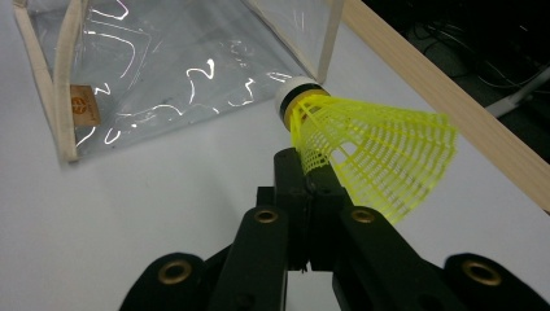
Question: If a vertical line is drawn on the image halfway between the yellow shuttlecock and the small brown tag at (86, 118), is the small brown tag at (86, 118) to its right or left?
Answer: left

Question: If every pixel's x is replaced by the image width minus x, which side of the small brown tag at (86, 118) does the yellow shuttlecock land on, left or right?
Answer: left

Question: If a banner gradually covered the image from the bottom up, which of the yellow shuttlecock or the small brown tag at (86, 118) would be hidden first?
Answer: the yellow shuttlecock

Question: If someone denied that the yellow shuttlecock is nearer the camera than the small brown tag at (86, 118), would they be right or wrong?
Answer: wrong

